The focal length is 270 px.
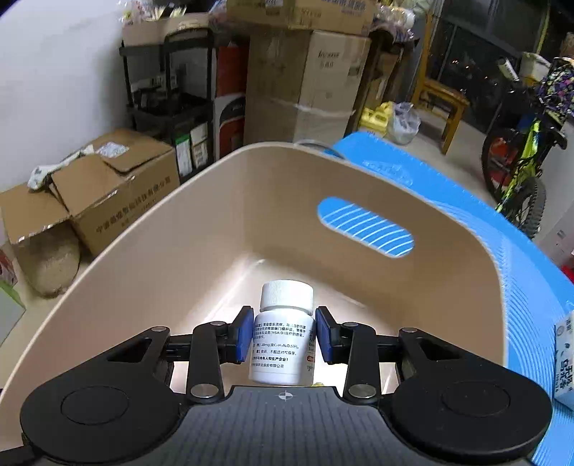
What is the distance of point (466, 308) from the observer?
154 mm

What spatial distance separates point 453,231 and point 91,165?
908 mm

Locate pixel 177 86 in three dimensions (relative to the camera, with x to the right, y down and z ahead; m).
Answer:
(-0.424, -0.645, 0.835)

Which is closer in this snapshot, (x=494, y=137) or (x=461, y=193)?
(x=461, y=193)

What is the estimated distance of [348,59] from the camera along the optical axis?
0.744 meters

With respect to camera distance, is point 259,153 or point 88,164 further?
point 88,164

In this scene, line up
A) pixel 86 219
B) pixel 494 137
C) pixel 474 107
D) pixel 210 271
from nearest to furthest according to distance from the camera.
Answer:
pixel 210 271 < pixel 86 219 < pixel 494 137 < pixel 474 107

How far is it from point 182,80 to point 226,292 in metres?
0.994

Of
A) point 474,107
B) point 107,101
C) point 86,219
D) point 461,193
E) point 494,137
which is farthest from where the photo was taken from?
point 474,107

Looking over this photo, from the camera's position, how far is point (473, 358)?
6.1cm

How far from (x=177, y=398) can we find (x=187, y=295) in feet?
0.504

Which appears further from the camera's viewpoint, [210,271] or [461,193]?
[461,193]

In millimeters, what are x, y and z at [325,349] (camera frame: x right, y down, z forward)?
(15, 38, 100)

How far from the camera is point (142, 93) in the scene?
75.4cm

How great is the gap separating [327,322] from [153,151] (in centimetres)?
84.3

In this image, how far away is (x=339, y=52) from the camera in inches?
26.93

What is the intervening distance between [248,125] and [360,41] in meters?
0.543

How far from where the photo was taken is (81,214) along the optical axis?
564mm

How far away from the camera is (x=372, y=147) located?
45.1cm

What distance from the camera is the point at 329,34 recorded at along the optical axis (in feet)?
1.953

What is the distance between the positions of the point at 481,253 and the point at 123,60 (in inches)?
44.42

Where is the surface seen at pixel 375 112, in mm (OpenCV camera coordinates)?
(464, -726, 1204)

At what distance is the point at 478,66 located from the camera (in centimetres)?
169.9
